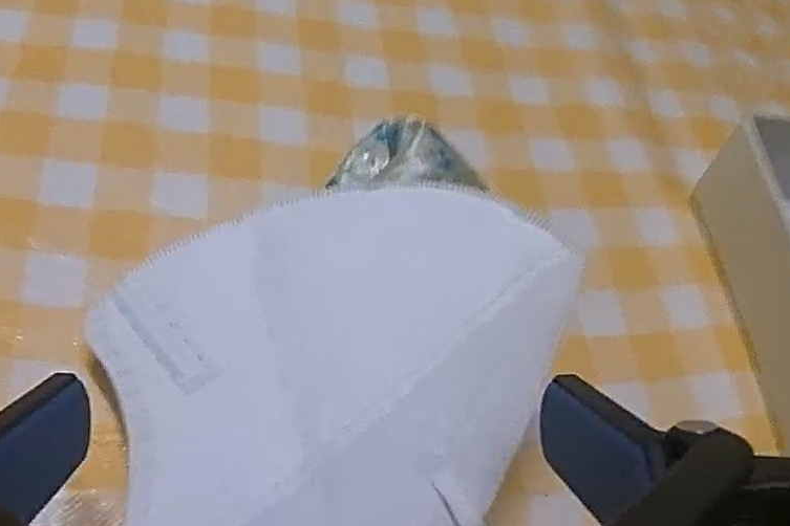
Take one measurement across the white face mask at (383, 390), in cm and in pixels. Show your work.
True size ≈ 9.8 cm
Edges: (121, 414), (549, 375)
Size in pixels = √((549 - 121)² + (414 - 375)²) = 430 px
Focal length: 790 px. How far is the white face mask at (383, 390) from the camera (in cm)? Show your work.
Distance = focal length · true size / size in pixels = 790 · 9.8 / 430 = 18.0 cm
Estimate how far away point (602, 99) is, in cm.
35.1
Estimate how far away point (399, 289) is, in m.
0.18
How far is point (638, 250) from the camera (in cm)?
29.9
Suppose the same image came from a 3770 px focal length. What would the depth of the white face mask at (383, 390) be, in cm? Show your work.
Distance = focal length · true size / size in pixels = 3770 · 9.8 / 430 = 85.9 cm
